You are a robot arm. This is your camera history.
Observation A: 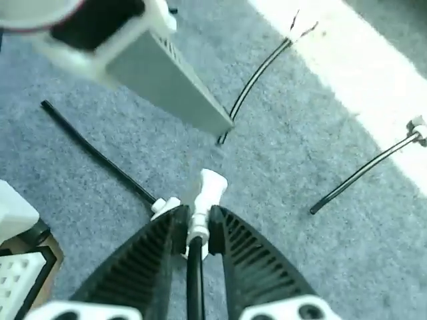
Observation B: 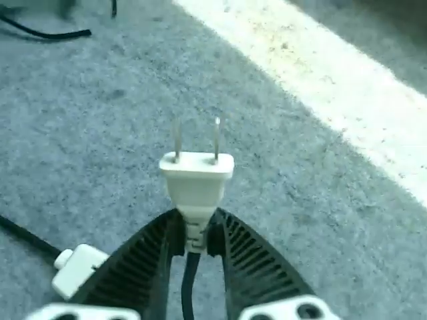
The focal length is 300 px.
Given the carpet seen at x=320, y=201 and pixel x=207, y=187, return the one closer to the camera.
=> Pixel x=207, y=187.
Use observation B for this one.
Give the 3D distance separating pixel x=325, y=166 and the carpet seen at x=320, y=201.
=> Approx. 2.7 cm.
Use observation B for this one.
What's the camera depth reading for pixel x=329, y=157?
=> Approx. 22.2 cm.
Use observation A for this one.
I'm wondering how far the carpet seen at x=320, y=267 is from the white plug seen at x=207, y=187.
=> Approx. 14.5 cm.
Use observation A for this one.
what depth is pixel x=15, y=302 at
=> Approx. 20.5 cm.
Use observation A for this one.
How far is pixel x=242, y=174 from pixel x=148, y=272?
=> Approx. 17.0 cm.
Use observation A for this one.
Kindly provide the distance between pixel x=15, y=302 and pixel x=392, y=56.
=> Approx. 38.0 cm.
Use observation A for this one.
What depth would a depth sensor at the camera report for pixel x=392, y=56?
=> Approx. 29.7 cm.
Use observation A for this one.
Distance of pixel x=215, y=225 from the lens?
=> Approx. 11.9 cm.
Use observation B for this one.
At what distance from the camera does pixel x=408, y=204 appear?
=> Approx. 21.5 cm.
